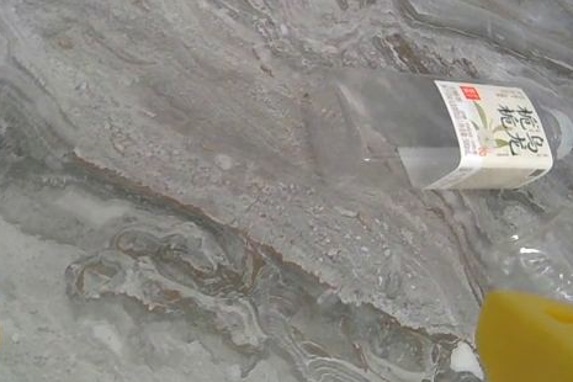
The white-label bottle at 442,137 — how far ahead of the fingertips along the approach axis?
~0.193 m

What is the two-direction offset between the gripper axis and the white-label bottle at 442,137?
0.125 m to the right, 0.053 m down

